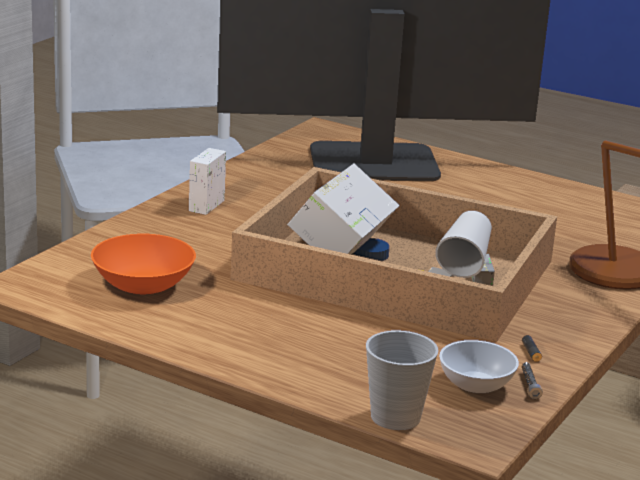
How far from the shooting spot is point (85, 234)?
7.222ft

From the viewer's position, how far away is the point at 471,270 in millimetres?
2050

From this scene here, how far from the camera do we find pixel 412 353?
5.768 ft

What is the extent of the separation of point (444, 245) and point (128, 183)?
1.28 metres

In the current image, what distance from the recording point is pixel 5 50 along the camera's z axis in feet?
9.99

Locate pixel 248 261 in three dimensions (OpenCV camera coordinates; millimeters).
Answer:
(-102, 31, 2061)

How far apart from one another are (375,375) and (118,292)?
0.48m

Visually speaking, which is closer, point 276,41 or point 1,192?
point 276,41

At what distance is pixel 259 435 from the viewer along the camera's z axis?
312.4 centimetres

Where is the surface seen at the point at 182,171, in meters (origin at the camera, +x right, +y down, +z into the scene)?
(-0.312, -0.155, 3.269)

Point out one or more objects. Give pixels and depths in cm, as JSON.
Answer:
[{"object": "box", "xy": [207, 181], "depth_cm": 227.4}, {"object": "cap", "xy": [374, 249], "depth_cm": 216.2}]

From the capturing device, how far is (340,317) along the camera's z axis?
1.99 meters

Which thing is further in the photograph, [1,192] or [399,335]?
[1,192]

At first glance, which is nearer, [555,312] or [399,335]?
[399,335]

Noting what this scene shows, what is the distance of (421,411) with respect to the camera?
173.5 cm

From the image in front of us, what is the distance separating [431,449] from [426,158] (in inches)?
37.58

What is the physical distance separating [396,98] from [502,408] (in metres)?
0.83

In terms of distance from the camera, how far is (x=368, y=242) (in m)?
2.19
